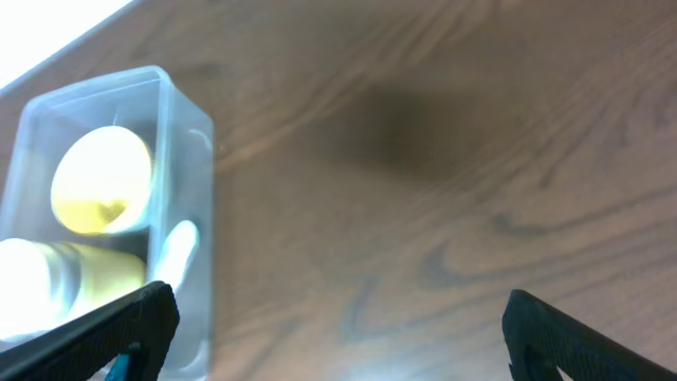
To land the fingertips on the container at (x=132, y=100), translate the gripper 21.6 cm to the left, 0.8 cm up and 29.2 cm forward.
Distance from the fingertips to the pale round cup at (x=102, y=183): 39.5 cm.
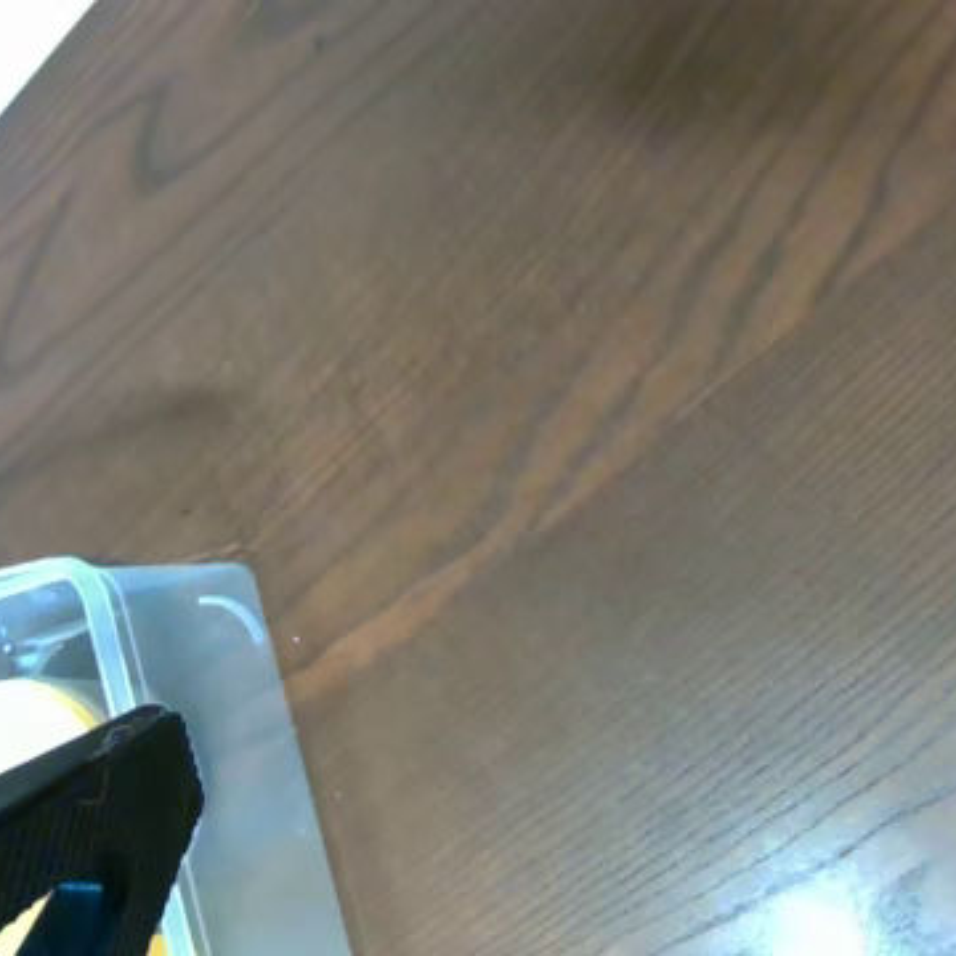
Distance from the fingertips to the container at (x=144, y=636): 26.9 cm.
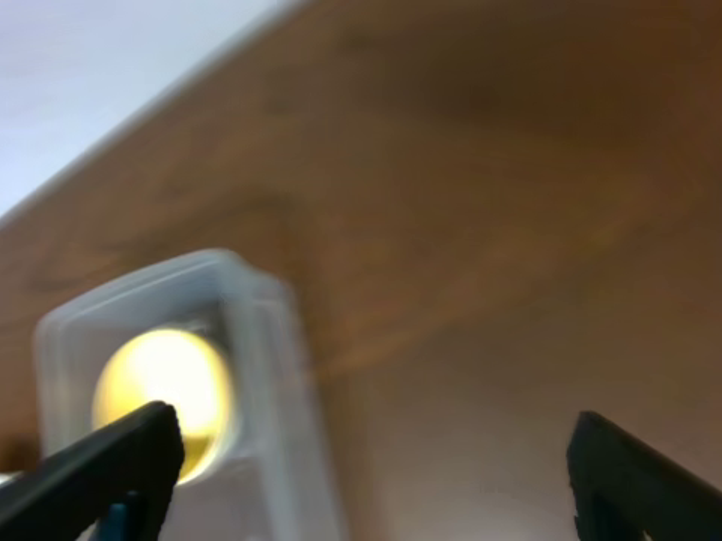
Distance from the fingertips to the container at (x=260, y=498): 36.0 cm.
